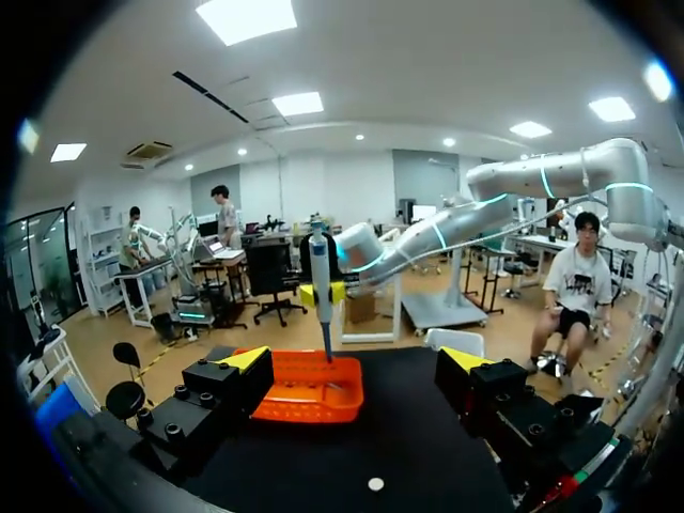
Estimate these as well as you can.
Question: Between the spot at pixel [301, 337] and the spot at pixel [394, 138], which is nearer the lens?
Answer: The spot at pixel [301, 337].

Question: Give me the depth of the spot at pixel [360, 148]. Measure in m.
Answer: Roughly 4.65 metres.

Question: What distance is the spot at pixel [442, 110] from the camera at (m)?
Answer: Roughly 2.56 metres.

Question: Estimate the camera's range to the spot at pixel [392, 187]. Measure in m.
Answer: Roughly 5.02 metres.

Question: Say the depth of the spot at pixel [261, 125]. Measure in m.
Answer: Roughly 2.89 metres.

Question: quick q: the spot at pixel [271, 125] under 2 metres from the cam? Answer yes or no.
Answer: No.

